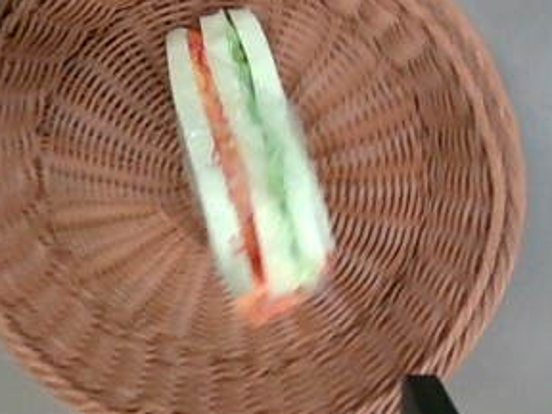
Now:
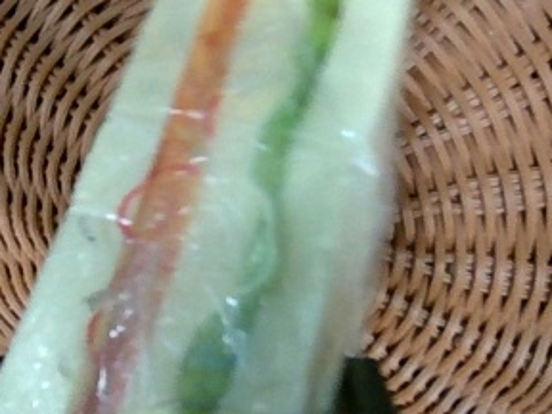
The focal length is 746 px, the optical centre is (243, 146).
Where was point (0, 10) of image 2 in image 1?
[78, 130]
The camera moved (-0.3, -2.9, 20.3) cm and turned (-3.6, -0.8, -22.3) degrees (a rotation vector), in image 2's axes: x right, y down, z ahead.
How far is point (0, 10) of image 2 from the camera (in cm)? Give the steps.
Same point in image 1: (78, 130)
Lens distortion: small
Without the rotation = (78, 130) rotated by (3.6, 0.8, 22.3) degrees = (115, 25)
Shift in x = 115 - 0 = 115 px
Pixels from centre = 115 - 243 = -128 px
Depth = (focal length · move right - pixels from centre · move ahead) / shift = (746 · (-0.3) - (-128) · 20.3) / 115 = (-223.8 - (-2598.4)) / 115 = 2374.6 / 115 = 20.6 cm
